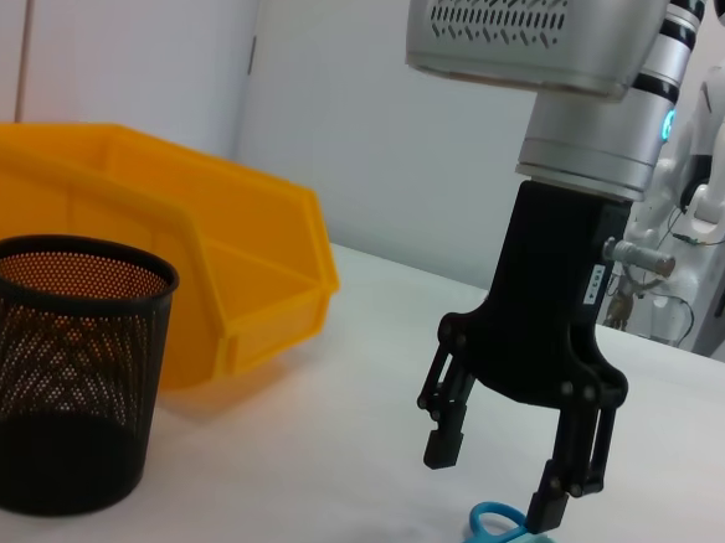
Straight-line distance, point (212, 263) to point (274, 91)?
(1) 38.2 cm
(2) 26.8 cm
1

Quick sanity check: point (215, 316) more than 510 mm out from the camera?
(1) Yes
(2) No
2

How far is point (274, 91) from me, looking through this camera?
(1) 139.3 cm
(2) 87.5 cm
2

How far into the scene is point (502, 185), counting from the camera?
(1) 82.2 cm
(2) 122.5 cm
1

